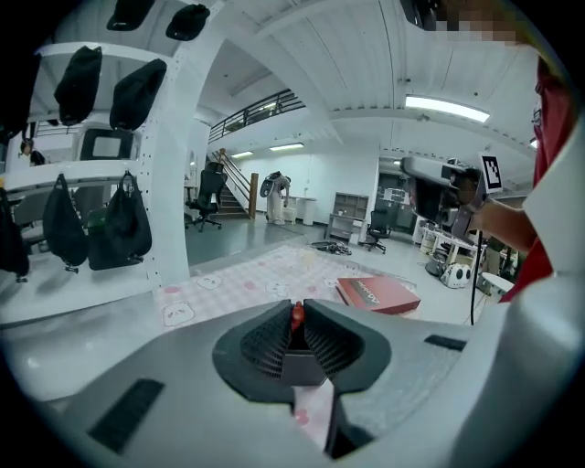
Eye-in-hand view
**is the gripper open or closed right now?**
Closed, or nearly closed

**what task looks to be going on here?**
Someone seems to be collecting tabletop manipulation data with hand-held grippers.

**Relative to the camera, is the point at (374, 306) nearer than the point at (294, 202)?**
yes

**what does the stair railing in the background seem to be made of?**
The sloping part of it looks like wood.

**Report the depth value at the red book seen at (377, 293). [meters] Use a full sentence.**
In this image, the depth of the red book seen at (377, 293) is roughly 0.38 metres.

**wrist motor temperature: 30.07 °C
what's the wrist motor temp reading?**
30.07 °C

